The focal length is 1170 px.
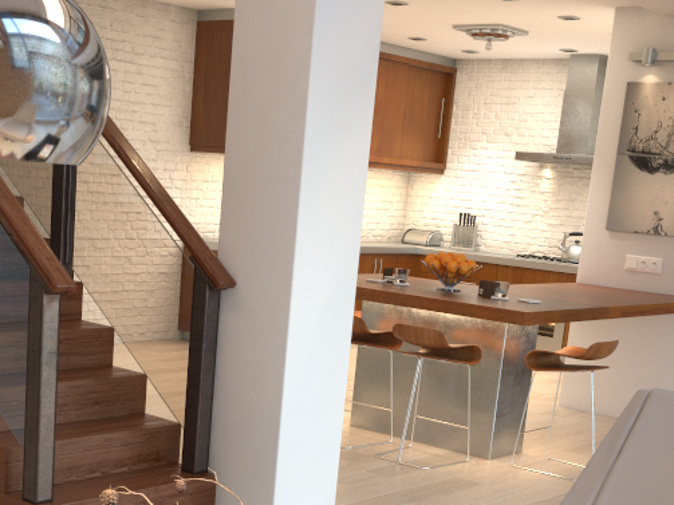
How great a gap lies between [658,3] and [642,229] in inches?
58.6

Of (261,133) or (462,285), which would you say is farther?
(462,285)

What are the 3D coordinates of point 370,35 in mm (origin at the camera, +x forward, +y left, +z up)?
(5184, -132, 894)

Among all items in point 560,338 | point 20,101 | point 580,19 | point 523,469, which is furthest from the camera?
point 560,338

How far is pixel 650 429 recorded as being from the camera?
3.34 meters

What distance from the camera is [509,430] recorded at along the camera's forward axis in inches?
272

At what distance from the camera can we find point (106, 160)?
18.3 feet

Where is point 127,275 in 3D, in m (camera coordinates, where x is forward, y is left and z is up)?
(5.50, 0.98, -0.11)

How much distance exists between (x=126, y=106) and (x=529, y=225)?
442cm

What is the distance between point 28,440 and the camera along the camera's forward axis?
449cm

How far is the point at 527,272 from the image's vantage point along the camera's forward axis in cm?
1142

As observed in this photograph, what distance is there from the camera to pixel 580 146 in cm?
1144

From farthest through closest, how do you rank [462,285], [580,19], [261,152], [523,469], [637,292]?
[580,19], [637,292], [462,285], [523,469], [261,152]

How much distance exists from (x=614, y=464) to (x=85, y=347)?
9.59ft

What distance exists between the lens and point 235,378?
5.15m

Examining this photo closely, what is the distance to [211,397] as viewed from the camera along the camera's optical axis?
5.21 meters

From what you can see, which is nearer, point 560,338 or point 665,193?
point 665,193

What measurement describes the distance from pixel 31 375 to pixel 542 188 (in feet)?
27.2

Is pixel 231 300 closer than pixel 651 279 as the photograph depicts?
Yes

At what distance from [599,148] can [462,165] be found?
3.95 meters

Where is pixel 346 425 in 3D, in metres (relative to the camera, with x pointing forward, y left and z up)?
(7.38, -0.06, -1.09)

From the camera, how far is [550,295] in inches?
291

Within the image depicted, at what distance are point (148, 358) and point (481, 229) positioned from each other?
7.44 metres
